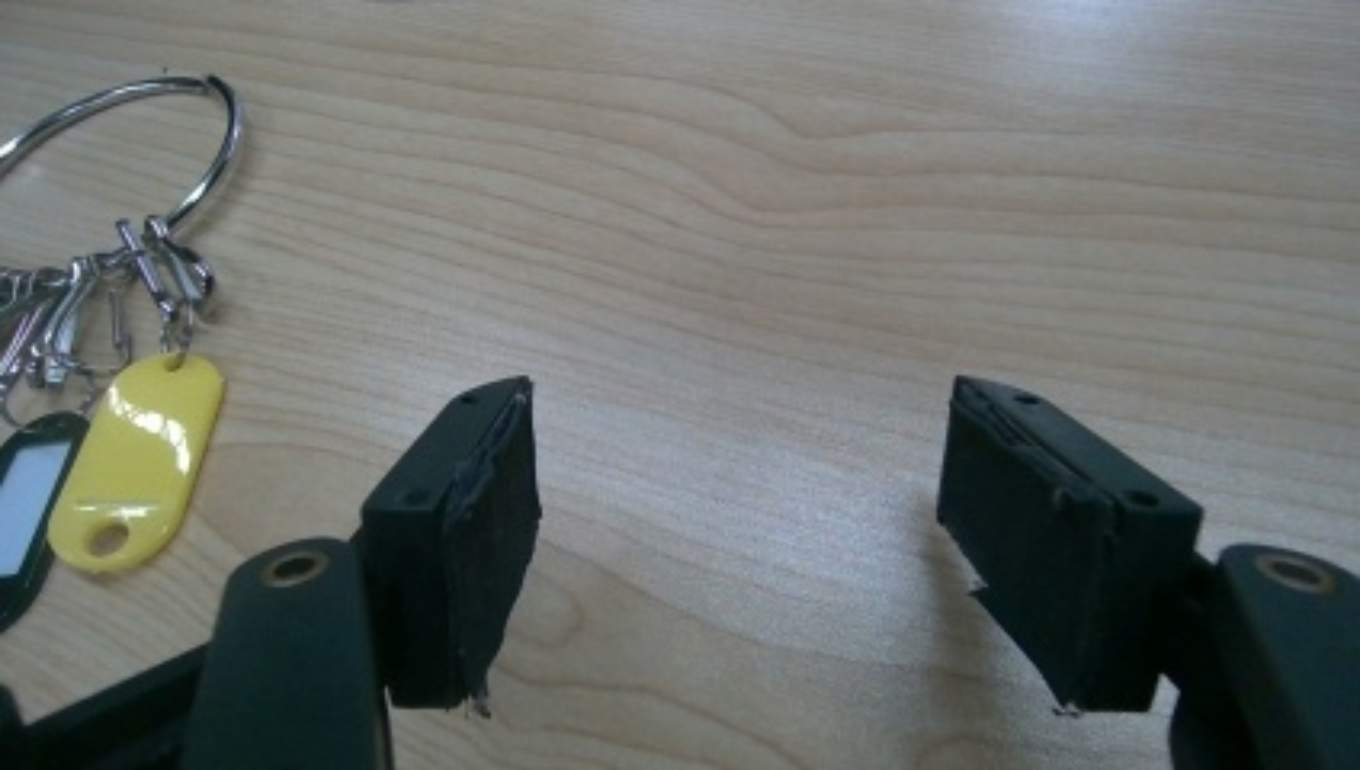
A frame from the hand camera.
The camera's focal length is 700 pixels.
> The yellow tag, length end to end (inches)? Return JSON.
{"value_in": 1.7}
